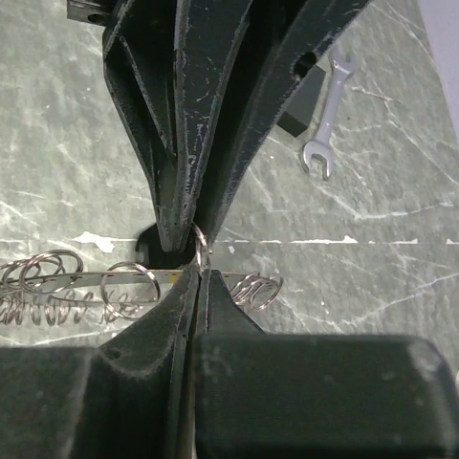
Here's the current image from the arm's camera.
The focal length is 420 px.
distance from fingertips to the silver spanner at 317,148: 397 mm
